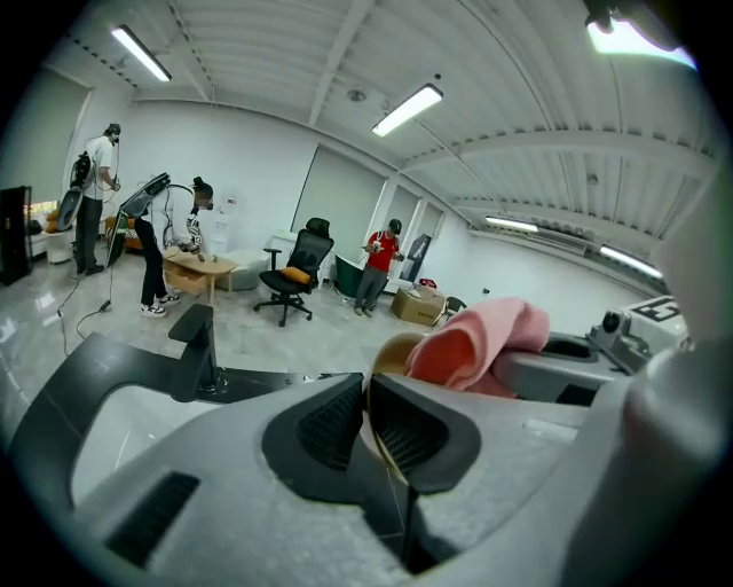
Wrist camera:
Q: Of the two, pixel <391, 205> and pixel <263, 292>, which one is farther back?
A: pixel <391, 205>
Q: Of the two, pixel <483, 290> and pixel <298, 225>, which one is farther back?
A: pixel <483, 290>
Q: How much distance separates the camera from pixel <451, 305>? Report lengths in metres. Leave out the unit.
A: 3.32
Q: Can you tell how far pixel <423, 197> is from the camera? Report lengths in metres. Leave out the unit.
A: 3.70
